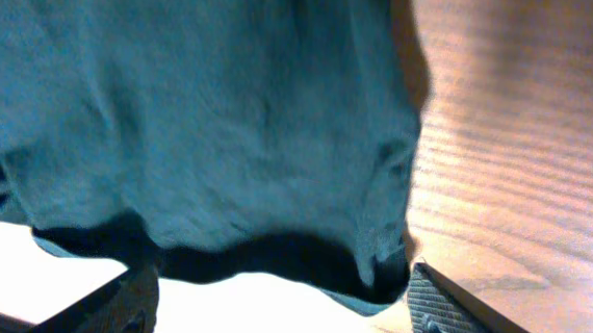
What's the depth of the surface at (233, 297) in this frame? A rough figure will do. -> Around 20 cm.
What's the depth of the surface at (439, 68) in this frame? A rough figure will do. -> Around 11 cm.
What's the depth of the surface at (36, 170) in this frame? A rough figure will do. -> Around 15 cm.
